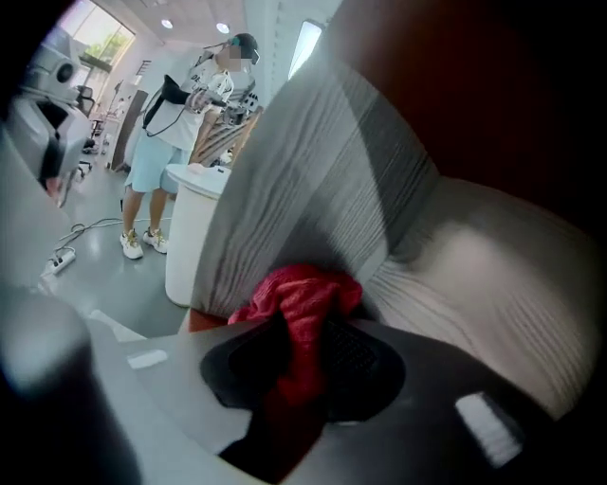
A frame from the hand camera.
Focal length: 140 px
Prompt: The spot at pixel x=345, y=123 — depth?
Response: Around 2.5 inches

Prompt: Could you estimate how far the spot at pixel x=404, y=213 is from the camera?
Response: Around 4.0 inches

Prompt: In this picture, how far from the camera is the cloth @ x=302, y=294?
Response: Around 3.6 inches

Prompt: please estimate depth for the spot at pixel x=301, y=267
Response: Around 3.8 inches

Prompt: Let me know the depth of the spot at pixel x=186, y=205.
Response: Around 18.6 inches

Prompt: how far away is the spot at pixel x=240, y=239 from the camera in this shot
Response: Around 3.2 inches

